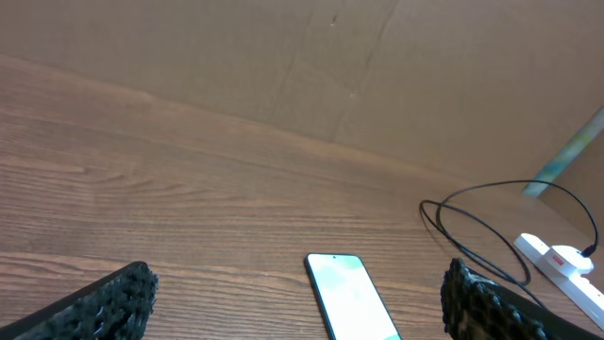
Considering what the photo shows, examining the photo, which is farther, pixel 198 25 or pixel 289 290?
pixel 198 25

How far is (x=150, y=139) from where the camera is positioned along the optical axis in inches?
17.10

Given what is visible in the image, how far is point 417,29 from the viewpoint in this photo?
0.600 metres

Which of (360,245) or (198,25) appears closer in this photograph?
(360,245)

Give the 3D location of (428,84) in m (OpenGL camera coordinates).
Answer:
(0.276, 0.188, -0.669)

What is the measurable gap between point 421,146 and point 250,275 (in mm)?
590

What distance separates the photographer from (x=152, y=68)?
0.537 meters

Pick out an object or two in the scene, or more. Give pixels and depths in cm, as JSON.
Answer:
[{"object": "phone", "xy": [348, 290], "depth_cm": 33.0}]

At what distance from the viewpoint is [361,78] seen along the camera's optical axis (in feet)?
2.072

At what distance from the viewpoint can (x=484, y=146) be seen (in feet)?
2.626

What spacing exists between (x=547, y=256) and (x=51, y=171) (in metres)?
0.745

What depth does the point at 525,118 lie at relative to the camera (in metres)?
0.777

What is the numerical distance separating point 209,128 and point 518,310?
1.692 ft

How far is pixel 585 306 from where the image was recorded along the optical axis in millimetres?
488

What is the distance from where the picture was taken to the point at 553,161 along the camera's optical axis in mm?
913

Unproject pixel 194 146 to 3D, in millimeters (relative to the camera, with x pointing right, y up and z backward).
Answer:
(-163, 36, -462)

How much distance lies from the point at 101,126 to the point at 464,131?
76.1cm

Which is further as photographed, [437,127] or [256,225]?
[437,127]
